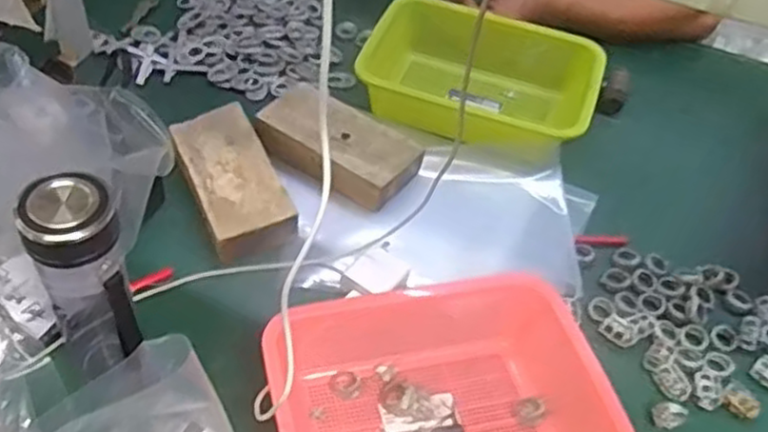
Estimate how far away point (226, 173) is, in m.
0.754
